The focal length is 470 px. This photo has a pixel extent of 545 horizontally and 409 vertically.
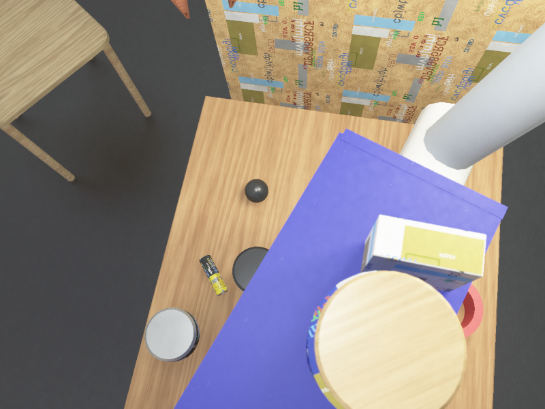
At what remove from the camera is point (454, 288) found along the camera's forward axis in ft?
1.178

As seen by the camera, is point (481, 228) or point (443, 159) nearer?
point (481, 228)

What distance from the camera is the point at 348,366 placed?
0.233 m

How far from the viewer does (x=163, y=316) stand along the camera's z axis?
2.508ft

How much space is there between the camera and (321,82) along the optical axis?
104.9 centimetres

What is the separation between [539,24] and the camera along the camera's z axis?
30.49 inches

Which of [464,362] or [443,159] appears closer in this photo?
[464,362]

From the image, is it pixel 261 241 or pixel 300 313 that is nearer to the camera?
pixel 300 313

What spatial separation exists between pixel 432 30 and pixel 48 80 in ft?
3.551

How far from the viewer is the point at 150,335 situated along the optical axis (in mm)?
756

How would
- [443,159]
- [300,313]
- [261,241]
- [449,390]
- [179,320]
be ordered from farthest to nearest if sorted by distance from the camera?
[261,241], [179,320], [443,159], [300,313], [449,390]

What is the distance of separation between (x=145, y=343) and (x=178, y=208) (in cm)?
24.2

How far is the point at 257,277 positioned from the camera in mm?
389

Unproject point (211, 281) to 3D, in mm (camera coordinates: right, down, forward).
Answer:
(-103, 130, 795)

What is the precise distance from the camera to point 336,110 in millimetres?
1155

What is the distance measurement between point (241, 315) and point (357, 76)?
2.460ft

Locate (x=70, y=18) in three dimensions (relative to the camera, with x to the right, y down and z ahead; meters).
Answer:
(-0.618, -0.568, 1.436)

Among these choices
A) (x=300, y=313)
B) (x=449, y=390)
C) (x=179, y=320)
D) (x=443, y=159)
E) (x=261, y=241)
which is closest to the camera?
(x=449, y=390)

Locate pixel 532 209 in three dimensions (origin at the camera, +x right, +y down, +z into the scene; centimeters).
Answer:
(90.5, 1.8, 163.4)

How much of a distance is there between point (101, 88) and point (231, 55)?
3.519 feet

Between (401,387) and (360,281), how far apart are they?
54 mm

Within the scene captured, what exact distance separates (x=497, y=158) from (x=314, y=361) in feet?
2.413

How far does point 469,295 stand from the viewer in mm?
742
